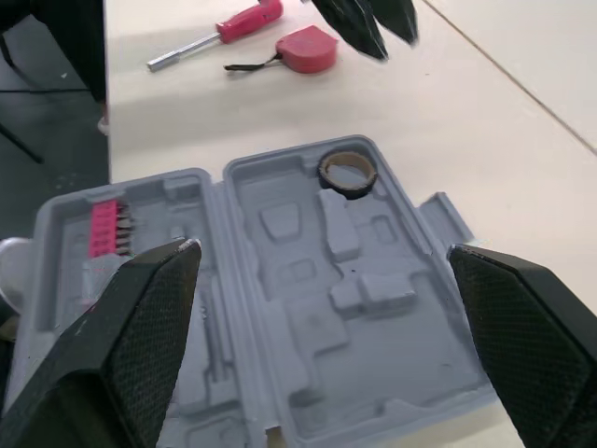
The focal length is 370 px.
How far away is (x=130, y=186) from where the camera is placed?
0.844 ft

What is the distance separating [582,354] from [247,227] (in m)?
0.216

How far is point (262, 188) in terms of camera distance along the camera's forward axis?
279 millimetres

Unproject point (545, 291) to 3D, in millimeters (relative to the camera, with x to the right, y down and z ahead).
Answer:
(46, 12, 67)

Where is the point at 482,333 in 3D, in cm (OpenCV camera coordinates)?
(4.3, 2.6, 8.5)

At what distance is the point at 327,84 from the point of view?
0.374 m

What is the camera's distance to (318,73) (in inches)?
15.11

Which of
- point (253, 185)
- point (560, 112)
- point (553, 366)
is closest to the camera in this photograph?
point (553, 366)

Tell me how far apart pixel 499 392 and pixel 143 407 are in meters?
0.073

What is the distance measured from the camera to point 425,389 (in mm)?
194

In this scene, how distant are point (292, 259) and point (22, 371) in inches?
6.17

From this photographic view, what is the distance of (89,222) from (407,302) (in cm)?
22.4

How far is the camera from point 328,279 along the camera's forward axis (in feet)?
0.767

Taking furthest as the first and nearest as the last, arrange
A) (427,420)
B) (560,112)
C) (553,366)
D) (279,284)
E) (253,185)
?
(560,112)
(253,185)
(279,284)
(427,420)
(553,366)

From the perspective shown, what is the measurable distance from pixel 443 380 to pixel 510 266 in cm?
14.7

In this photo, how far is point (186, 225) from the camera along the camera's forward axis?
0.257 m

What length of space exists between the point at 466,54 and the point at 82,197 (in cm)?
41.1

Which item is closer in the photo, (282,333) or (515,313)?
(515,313)

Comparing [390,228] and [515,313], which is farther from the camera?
[390,228]

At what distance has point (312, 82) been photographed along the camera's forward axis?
14.74 inches

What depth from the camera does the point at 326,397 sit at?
19.5cm

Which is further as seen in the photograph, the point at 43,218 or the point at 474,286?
the point at 43,218

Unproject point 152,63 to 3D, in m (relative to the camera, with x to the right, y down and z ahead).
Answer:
(-0.153, -0.168, 0.379)
